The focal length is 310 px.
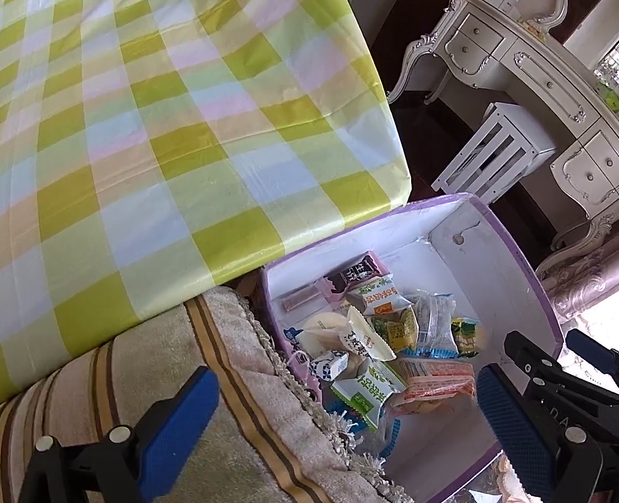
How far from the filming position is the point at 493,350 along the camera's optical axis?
1.261 ft

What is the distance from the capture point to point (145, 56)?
292 millimetres

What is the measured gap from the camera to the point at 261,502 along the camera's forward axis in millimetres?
93

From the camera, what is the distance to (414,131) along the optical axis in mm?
1496

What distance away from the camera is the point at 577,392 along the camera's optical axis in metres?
0.107

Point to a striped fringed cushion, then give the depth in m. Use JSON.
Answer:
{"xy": [265, 492], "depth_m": 0.097}

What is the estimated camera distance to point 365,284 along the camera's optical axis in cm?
35.3

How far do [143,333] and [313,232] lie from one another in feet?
0.459

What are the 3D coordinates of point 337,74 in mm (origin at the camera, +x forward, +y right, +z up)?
(290, 24, 187)

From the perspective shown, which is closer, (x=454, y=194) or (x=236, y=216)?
(x=236, y=216)

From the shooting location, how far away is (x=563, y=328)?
0.938 metres

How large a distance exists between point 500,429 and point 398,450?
10.60 inches

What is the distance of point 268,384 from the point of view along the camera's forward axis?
15.5 centimetres

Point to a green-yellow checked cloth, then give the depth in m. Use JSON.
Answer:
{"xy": [144, 121], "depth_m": 0.247}

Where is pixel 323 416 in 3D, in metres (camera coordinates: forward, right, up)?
(0.152, 0.006, -0.088)

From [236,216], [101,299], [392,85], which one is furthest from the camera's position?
[392,85]

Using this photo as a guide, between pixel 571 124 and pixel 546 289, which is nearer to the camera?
pixel 571 124

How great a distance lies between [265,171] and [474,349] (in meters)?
0.312

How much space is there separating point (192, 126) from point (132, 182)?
0.079 metres
